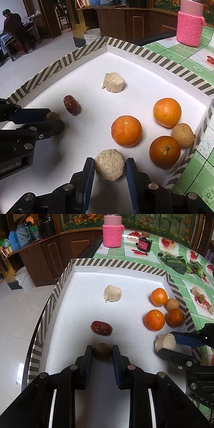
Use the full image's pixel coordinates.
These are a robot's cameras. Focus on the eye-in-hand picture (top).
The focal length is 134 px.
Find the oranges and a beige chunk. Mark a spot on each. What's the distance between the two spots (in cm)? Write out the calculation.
Oranges: at (126, 131), depth ≈ 12.7 cm
Beige chunk: at (109, 167), depth ≈ 11.3 cm
Offset in the image plane ≈ 3.5 cm
Depth offset = 12.7 − 11.3 = 1.4 cm
Distance = √(offset in the image plane² + depth offset²) = √(3.5² + 1.4²) = 3.8 cm
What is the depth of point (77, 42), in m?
1.901
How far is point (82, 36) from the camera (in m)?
1.696
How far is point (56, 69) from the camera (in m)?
0.194
